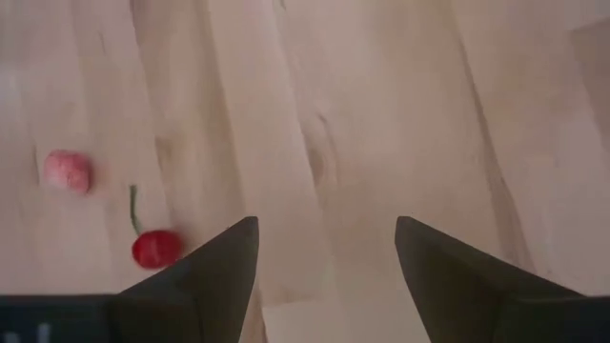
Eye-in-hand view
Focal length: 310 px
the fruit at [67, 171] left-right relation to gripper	left
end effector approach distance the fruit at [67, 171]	81 mm
